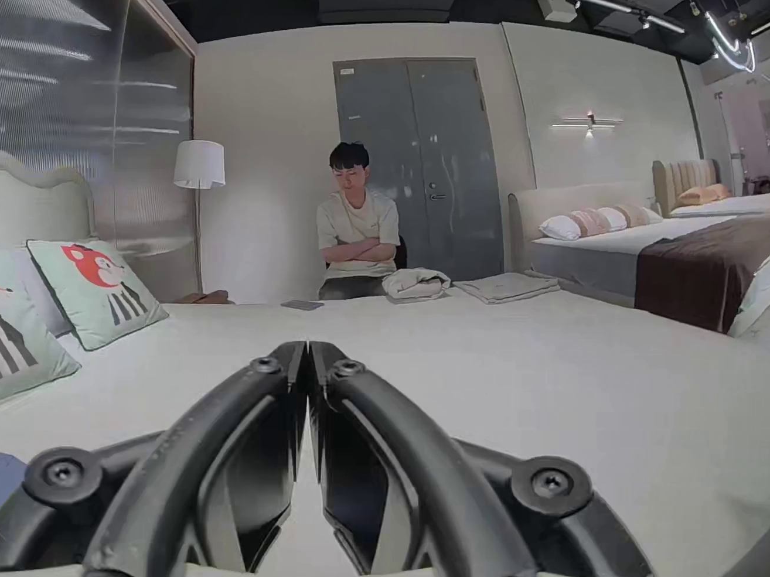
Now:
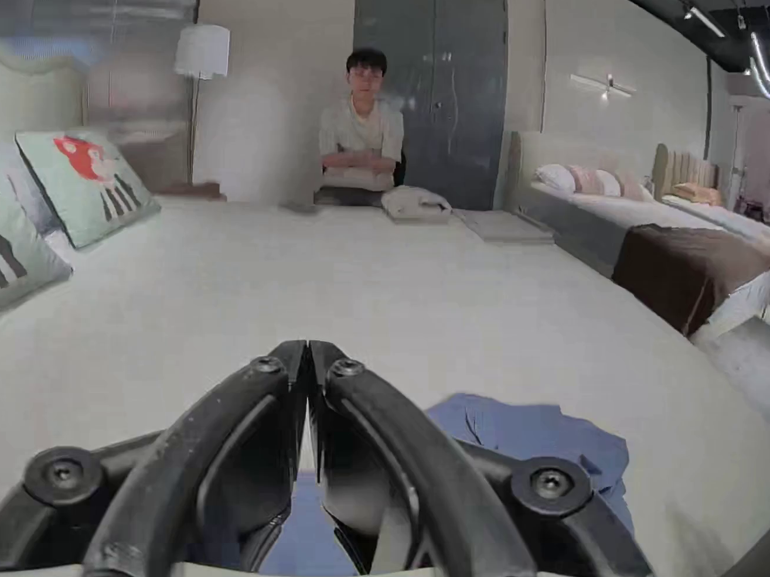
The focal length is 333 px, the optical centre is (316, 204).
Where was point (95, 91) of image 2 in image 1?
[100, 206]
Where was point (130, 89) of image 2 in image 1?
[135, 204]
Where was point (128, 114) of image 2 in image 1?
[134, 230]
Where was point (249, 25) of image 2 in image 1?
[241, 137]
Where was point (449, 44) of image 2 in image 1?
[431, 124]
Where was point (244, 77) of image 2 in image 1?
[241, 191]
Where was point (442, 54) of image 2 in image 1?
[426, 136]
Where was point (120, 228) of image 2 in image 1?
[128, 332]
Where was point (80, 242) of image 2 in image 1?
[90, 345]
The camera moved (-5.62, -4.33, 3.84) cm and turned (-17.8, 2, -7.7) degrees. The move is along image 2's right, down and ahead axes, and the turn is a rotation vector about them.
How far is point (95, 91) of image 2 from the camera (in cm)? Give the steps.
Match in image 1: (100, 206)
Lens distortion: too large to triangulate
Depth ≈ 139.6 cm
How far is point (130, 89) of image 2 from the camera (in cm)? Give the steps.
Match in image 1: (135, 204)
Lens distortion: too large to triangulate
Depth ≈ 173.9 cm
